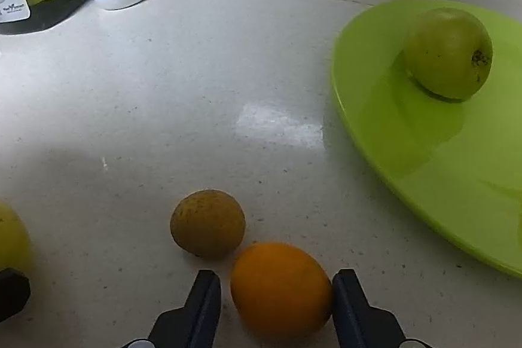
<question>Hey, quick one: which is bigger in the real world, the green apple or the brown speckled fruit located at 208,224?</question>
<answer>The green apple</answer>
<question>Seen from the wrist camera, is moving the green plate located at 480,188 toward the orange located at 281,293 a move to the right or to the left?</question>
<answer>Left</answer>
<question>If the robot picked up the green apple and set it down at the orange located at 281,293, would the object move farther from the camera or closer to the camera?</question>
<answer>Closer</answer>
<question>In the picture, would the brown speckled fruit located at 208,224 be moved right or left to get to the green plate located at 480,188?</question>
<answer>Right</answer>
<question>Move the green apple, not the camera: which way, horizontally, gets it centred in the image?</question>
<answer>Left</answer>
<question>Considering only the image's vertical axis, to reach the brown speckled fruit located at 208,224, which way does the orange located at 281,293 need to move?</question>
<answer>Up</answer>
